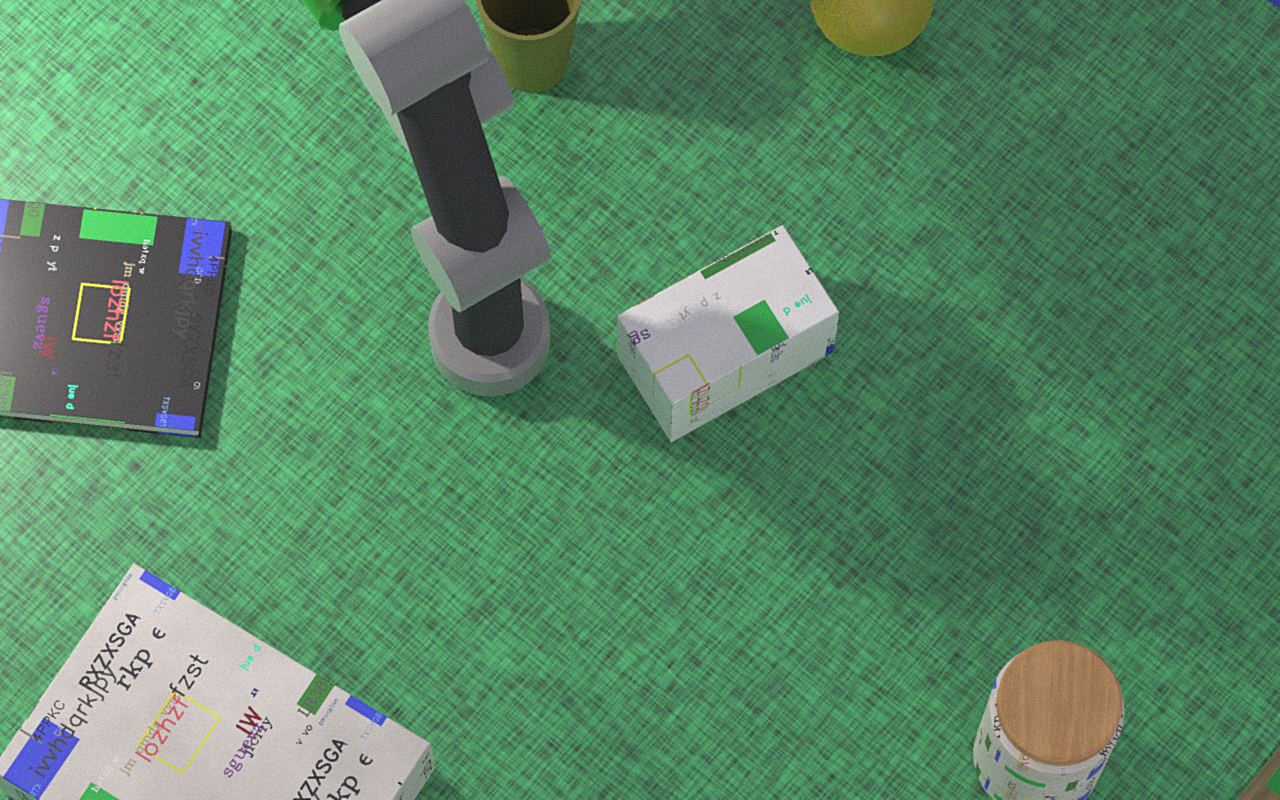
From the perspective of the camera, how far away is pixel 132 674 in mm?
2352

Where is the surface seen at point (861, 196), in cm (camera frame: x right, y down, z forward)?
(14.4, -13.2, 252.3)

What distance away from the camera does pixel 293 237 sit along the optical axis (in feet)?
8.243

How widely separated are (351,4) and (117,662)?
1.412 ft

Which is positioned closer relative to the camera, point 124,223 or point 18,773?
point 18,773

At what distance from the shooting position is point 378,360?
8.153 ft

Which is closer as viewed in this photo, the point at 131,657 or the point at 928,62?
the point at 131,657

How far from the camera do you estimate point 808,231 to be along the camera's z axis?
251.5 cm

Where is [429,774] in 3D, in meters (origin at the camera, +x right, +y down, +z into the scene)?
(-0.130, 0.231, 2.392)

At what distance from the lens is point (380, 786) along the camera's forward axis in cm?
233.0

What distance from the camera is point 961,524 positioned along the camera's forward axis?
2450 millimetres

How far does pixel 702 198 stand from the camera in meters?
2.522

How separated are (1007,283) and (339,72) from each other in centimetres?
45.9

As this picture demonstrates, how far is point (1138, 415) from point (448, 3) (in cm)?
57.8

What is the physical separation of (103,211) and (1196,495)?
72.2cm

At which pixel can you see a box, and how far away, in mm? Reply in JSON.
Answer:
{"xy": [727, 333], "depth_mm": 2412}

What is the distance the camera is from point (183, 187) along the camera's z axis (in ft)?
8.280
